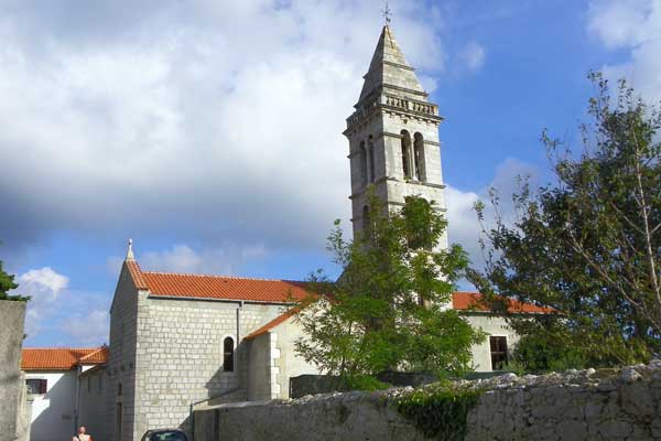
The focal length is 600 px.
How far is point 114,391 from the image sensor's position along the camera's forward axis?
28.5 metres

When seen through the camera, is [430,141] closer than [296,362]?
No

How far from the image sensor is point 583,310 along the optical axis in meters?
14.1

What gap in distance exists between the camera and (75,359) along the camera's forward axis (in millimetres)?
40812

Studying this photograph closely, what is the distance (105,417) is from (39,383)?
11.6 metres

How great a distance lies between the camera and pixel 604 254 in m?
12.9

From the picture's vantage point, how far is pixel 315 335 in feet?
63.2

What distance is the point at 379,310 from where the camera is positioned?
19.0 metres

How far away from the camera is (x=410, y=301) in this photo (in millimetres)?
19703

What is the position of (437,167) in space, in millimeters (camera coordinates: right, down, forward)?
(5902, -2936, 32938)

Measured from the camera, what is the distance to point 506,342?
3181 cm

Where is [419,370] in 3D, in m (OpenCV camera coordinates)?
(2.74, 4.64, 18.50)

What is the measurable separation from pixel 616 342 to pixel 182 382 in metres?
19.9

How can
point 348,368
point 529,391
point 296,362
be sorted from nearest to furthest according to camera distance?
point 529,391
point 348,368
point 296,362

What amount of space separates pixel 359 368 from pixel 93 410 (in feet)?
72.5

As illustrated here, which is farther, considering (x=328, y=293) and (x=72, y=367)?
(x=72, y=367)

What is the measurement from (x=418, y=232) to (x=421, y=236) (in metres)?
0.23

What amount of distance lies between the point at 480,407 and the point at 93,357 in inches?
1436

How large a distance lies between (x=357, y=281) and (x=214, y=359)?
10376 millimetres

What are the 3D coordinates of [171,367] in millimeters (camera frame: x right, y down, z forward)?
(-7005, 6471, 26375)

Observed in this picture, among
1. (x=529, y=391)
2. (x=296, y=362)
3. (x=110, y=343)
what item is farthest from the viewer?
(x=110, y=343)

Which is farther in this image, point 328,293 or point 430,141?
point 430,141

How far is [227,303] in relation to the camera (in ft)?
92.8
